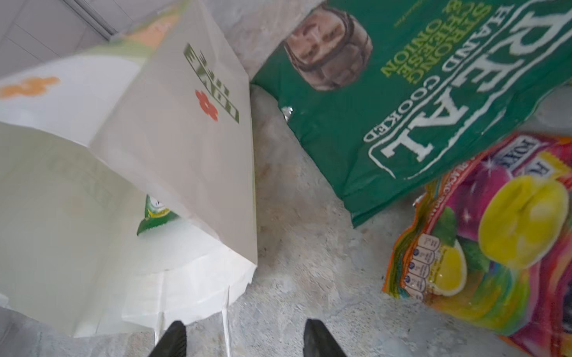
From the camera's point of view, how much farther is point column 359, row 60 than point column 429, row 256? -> 4.0 in
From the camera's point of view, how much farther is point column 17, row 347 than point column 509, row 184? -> 6.9 in
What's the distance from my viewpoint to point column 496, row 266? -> 6.3 in
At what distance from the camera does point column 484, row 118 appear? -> 7.2 in
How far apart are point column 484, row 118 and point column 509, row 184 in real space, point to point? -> 1.6 in
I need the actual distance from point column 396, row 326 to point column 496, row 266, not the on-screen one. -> 2.9 in
